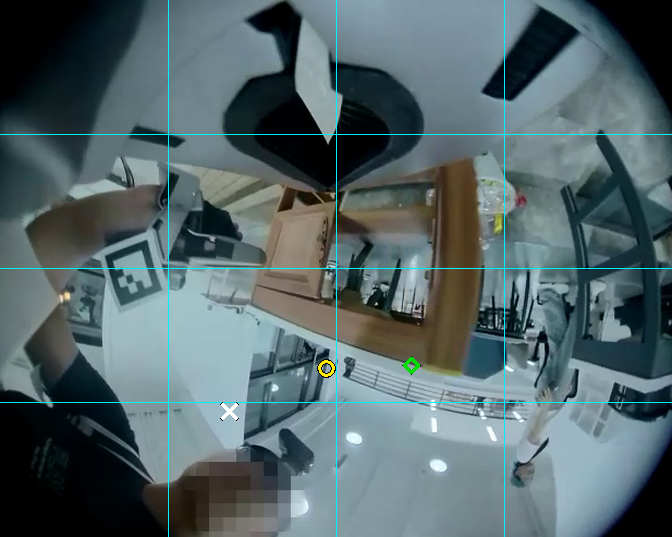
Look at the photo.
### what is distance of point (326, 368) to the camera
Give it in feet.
17.5 ft

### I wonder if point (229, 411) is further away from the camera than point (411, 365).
yes

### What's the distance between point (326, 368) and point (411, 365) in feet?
20.1 ft

